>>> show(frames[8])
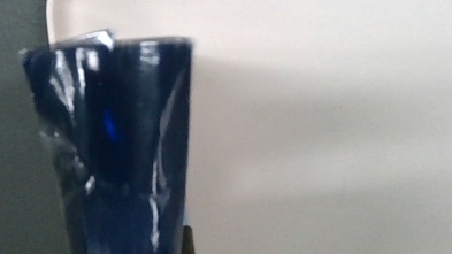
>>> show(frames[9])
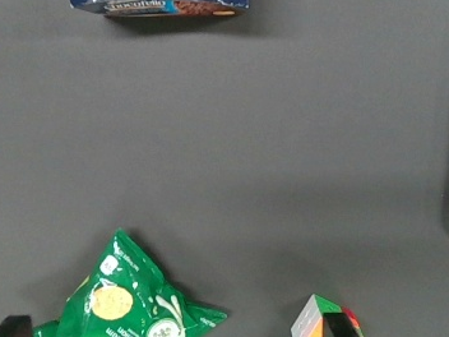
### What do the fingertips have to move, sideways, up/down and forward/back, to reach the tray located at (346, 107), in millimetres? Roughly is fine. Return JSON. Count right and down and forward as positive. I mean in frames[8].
{"right_mm": 99, "down_mm": -40, "forward_mm": 56}

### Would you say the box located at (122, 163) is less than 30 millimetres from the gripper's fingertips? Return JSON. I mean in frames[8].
{"result": false}

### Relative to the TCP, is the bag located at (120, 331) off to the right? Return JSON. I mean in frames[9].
{"result": false}

